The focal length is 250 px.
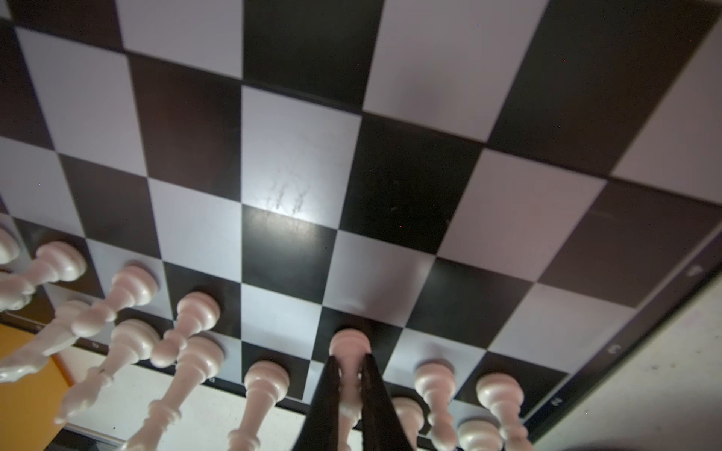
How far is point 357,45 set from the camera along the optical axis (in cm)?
5.8

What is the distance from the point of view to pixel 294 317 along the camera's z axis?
0.100 m

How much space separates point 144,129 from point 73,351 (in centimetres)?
19.1

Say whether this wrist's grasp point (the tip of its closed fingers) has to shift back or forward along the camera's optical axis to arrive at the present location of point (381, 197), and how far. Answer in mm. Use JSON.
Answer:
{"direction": "back", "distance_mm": 21}

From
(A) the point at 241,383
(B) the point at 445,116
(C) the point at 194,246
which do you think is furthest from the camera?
(A) the point at 241,383

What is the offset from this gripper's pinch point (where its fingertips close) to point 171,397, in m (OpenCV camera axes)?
(-0.066, 0.012, 0.003)

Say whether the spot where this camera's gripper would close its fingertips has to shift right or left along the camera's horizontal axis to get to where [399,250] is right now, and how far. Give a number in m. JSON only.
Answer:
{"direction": "right", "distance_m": 0.017}

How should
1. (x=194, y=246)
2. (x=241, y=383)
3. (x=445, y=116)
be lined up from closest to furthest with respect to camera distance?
(x=445, y=116) → (x=194, y=246) → (x=241, y=383)

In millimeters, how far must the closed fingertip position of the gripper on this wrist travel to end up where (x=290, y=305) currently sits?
30

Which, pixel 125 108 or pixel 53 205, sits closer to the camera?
pixel 125 108

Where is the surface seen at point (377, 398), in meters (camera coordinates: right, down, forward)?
(0.008, 0.046, 0.071)

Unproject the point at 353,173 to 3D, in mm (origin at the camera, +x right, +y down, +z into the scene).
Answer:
(2, -13, 71)

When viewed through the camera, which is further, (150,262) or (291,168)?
(150,262)

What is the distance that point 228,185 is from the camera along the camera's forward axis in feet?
0.256

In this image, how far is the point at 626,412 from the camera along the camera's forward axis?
0.120 metres

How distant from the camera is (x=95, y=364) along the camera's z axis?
17.5 centimetres

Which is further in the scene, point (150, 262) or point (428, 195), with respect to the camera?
point (150, 262)

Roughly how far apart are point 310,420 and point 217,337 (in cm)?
6.8

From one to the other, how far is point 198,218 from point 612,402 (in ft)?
0.640

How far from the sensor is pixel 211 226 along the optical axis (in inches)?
3.38

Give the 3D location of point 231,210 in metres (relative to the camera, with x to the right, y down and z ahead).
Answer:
(-0.038, -0.004, 0.082)

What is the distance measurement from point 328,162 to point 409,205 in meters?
0.026

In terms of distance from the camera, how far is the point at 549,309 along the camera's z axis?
0.269 feet

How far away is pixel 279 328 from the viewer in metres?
0.104

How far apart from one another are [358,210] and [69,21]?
8.7 centimetres

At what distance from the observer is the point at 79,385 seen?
95mm

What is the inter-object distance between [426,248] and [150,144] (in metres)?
0.089
